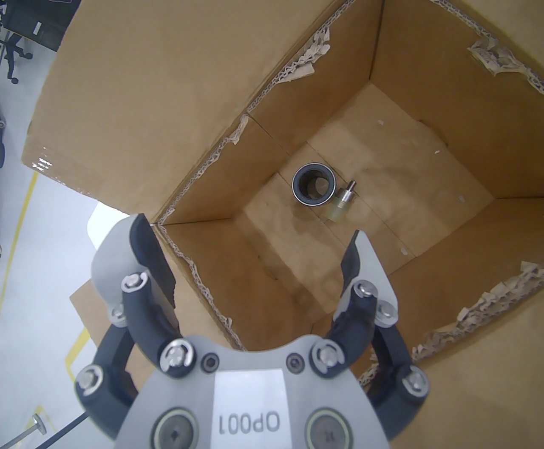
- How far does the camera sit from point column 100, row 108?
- 14.2 centimeters
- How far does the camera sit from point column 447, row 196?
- 24.0 centimeters
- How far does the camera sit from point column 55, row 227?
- 167.1 centimeters
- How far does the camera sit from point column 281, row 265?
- 32.8 centimeters
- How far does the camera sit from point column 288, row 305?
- 29.5 centimeters
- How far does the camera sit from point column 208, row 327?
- 19.1 centimeters
